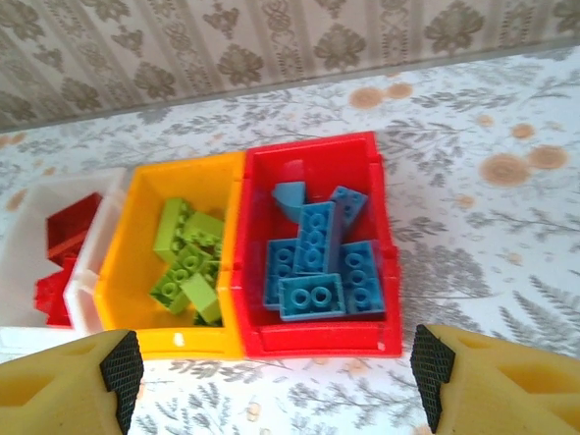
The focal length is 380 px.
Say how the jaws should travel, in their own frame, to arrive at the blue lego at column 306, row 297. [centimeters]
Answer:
The hand-frame displacement from the fingertips to the blue lego at column 306, row 297 is 2.8 cm to the right, 12.8 cm down and 17.5 cm forward.
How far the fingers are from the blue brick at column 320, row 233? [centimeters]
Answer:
About 23.9 cm.
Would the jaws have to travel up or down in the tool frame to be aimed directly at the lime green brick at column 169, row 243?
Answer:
Go down.
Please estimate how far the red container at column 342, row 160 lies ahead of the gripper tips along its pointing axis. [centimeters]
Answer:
Looks like 26.7 cm.
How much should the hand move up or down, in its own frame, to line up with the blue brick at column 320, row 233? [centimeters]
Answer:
For the arm to point straight at the blue brick at column 320, row 233, its up/down shift in gripper coordinates is 9.4 cm down.
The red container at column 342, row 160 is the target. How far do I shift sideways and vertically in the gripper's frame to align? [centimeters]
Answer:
It's 6.6 cm to the right and 4.6 cm down in the gripper's frame.
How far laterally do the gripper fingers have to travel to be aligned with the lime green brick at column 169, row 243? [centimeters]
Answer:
10.1 cm to the left, roughly.
